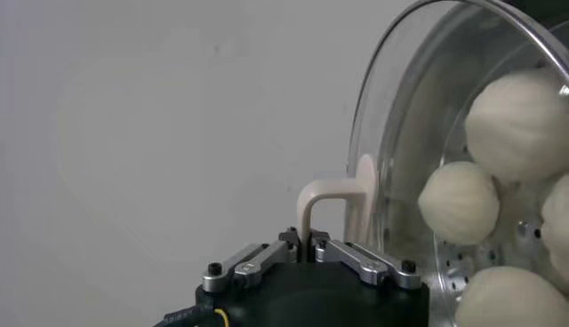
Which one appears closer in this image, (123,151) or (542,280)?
(542,280)

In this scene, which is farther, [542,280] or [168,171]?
[168,171]

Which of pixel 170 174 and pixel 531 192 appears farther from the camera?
pixel 170 174

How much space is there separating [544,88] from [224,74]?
0.416m

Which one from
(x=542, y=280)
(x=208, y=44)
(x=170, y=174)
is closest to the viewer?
(x=542, y=280)

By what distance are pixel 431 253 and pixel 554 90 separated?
7.83 inches

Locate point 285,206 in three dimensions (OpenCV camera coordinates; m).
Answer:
(-0.003, 0.072, 0.523)

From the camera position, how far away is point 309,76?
1.595 ft

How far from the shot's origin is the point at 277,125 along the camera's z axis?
0.499 metres

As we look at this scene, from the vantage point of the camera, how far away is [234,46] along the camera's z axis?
0.478 meters

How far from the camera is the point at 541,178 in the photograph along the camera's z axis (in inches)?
7.81

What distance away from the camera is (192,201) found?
0.520 metres

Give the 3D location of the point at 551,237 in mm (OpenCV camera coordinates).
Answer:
(134, 36, 147)

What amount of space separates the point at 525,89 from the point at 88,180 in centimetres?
61.3

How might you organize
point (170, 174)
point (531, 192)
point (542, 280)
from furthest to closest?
point (170, 174)
point (531, 192)
point (542, 280)

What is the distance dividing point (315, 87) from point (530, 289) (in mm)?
385

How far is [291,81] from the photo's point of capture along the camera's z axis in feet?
1.598

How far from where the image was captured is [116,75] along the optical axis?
0.489 m

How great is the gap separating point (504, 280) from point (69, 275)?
668 millimetres

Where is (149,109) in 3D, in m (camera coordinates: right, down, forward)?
(-0.235, -0.096, 0.496)

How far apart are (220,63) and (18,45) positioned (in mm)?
337

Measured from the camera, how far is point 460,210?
251 mm

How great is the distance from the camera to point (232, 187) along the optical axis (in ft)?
1.694
